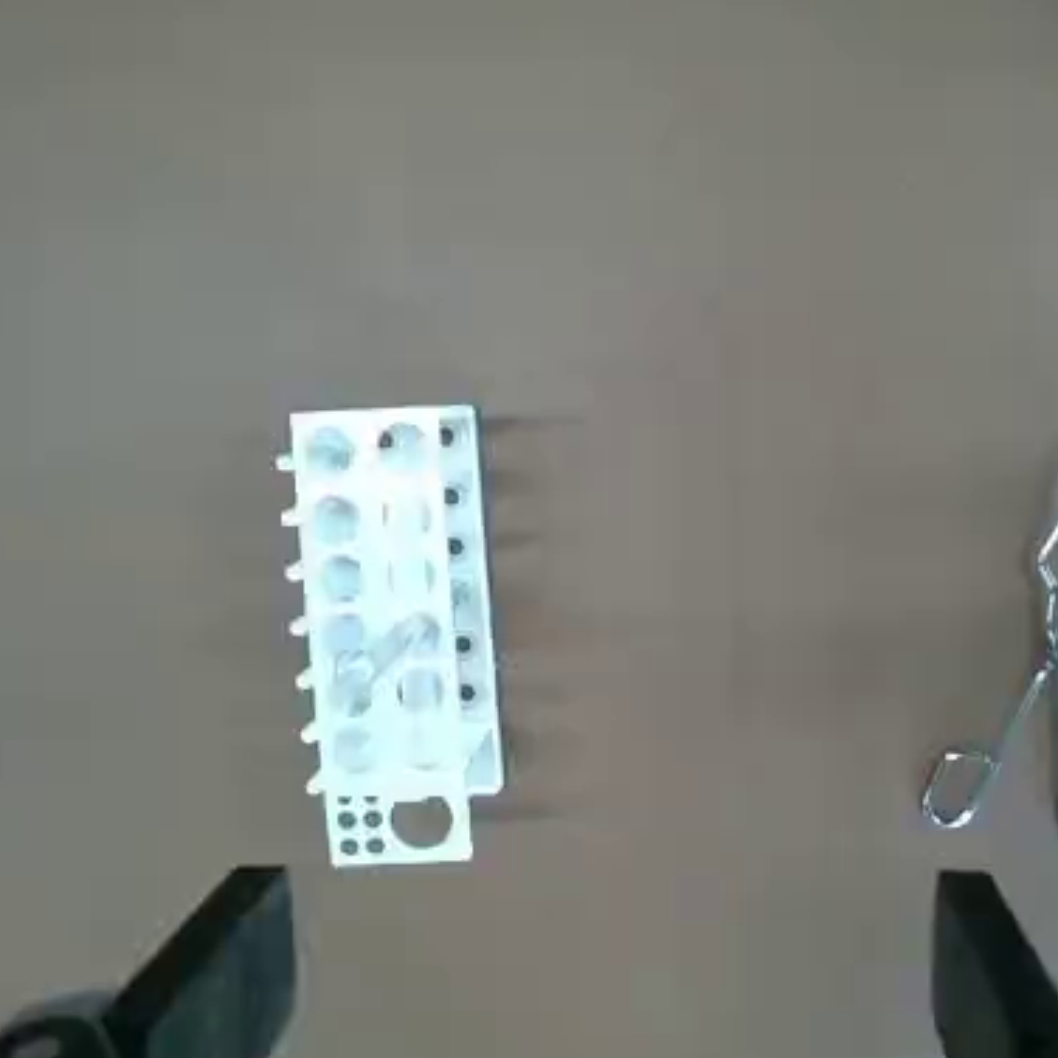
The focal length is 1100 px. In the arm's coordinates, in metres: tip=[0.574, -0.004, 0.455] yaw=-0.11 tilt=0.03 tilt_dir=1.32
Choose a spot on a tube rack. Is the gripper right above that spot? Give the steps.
Tube rack: at (392, 634)
Spot straight below the gripper: (676, 541)
Error right in the picture ≈ -0.134 m
Error up in the picture ≈ -0.034 m
Picture right, in the arm's axes = (cos(yaw), sin(yaw)) = (cos(-0.11), sin(-0.11)) = (0.994, -0.110)
Picture up, in the arm's axes = (-sin(yaw), cos(yaw)) = (0.110, 0.994)
Move = error right · picture right + error up · picture up = -0.134 · (0.994, -0.110) + (-0.034) · (0.110, 0.994) = (-0.137, -0.019) m
New position = tip + move = (0.574, -0.004) + (-0.137, -0.019) = (0.437, -0.023) m
Length of the move = √((-0.137)² + (-0.019)²) = 0.138 m
Lined up (within 0.02 m)? 0.138 ≥ 0.02, so no
